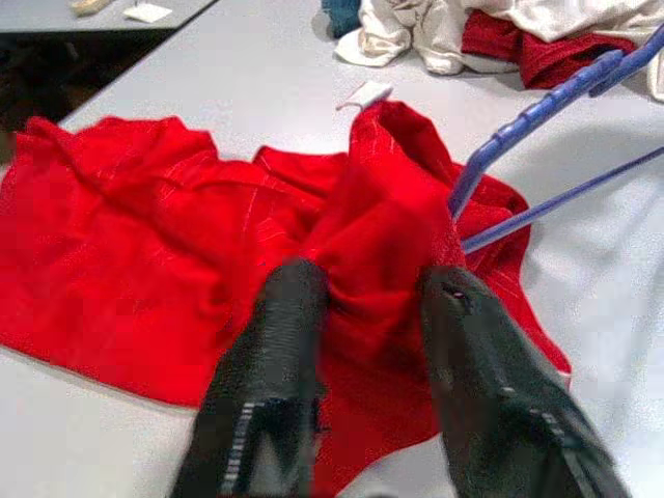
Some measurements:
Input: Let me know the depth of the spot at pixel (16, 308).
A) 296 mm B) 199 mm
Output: A
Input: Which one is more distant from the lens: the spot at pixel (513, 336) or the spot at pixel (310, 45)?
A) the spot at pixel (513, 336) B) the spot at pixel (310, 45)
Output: B
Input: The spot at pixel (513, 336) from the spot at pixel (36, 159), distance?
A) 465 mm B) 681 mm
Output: A
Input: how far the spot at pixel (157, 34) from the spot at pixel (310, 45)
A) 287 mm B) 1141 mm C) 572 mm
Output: A
